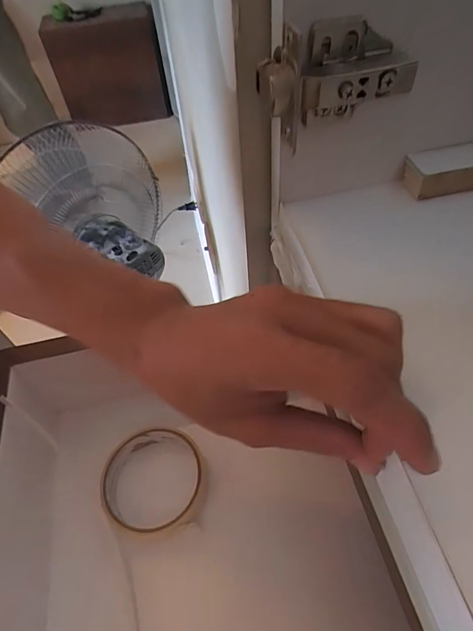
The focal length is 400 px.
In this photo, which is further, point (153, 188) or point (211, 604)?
point (153, 188)

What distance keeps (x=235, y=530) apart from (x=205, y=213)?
82.1cm

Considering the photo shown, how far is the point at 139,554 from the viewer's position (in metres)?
0.319

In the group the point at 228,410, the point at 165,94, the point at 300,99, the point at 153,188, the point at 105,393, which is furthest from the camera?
the point at 165,94

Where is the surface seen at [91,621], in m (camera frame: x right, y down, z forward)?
(-0.109, 0.229, 0.299)

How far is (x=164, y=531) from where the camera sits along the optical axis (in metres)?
0.324

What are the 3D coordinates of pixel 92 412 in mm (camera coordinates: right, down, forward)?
(-148, 100, 412)

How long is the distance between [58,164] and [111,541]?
2.044ft

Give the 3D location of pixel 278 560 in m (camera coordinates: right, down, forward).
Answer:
(0.032, 0.189, 0.308)

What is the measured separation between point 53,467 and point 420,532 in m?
0.272

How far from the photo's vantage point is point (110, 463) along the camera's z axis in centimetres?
34.0

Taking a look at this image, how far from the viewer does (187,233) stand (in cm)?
112.7

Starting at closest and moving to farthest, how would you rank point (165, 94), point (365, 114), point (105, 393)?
point (365, 114) → point (105, 393) → point (165, 94)

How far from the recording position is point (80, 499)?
12.82 inches

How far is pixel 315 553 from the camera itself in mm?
305

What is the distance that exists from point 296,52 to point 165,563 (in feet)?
1.187

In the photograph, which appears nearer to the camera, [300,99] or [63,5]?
[300,99]

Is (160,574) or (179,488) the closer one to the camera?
(160,574)

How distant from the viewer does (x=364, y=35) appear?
0.221 metres

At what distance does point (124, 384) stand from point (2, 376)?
11.2 centimetres

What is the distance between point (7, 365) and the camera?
13.05 inches

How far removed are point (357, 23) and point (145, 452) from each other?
355mm

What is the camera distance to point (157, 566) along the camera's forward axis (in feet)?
1.036
